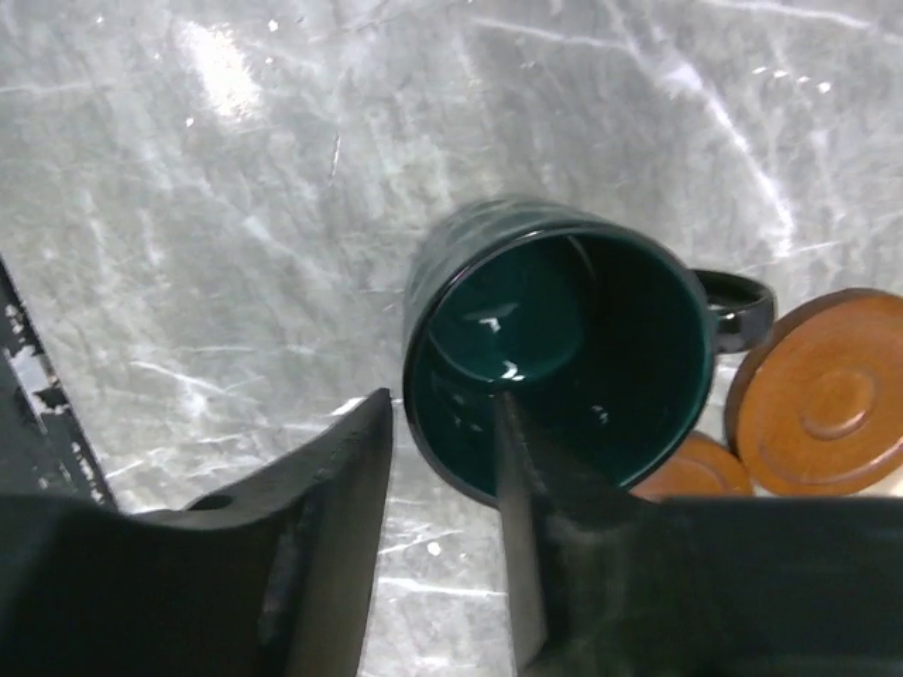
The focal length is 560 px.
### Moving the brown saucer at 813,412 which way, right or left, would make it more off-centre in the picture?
right

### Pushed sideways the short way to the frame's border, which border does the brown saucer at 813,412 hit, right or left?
right

